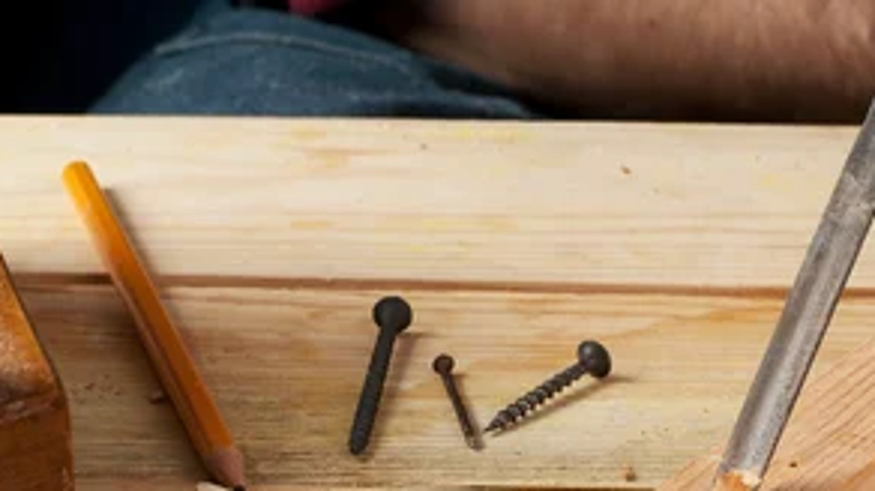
Operator: Guess how far the screw seen at (379, 366) is from the lens. Measure in centimeters.
Robot: 83.8
Operator: Tell me the distance from the viewpoint to point (465, 211). Measure in centimeters.
Robot: 91.1
Operator: Tell me the distance from the viewpoint to the orange pencil seen at (157, 330). Measure in centimeters.
Robot: 84.4
